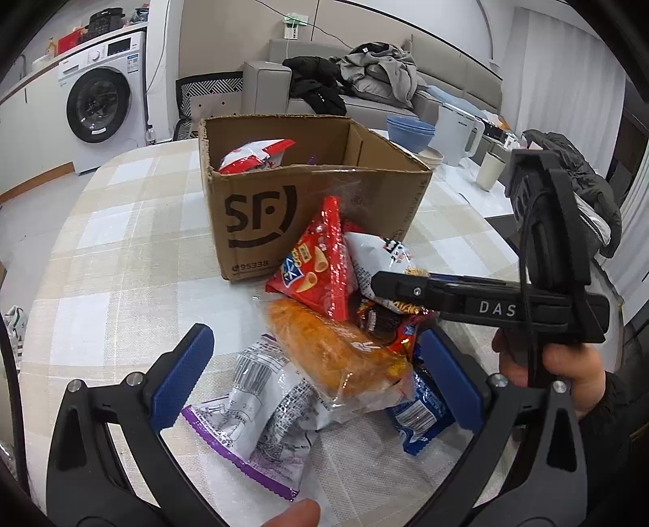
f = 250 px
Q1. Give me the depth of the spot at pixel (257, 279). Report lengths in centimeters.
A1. 28.8

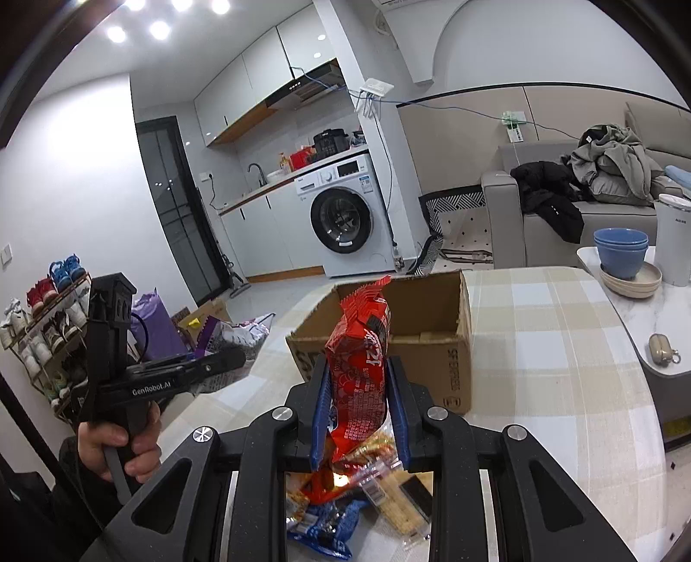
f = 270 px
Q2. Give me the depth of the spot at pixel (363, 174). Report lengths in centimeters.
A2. 203.2

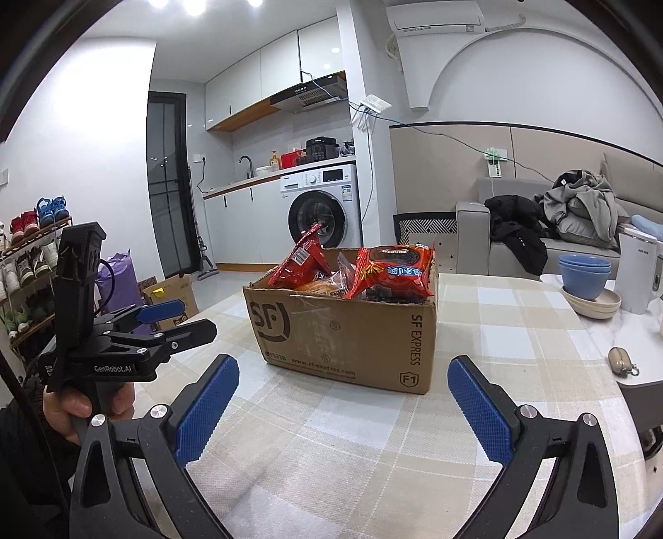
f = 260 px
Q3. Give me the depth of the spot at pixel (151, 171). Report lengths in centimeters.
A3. 235.7

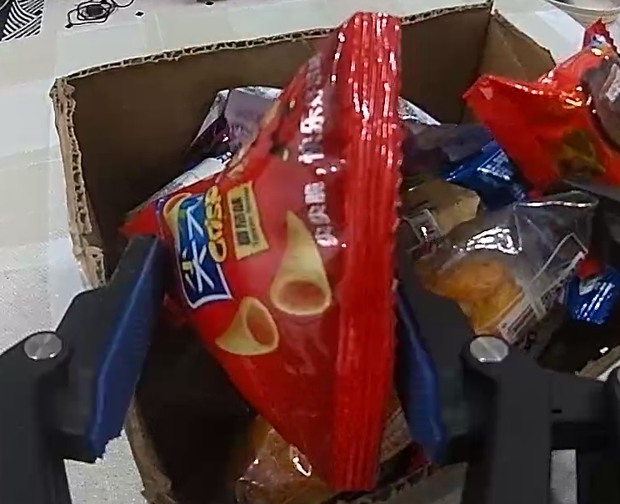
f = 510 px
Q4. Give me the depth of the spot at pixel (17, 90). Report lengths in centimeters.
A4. 38.3

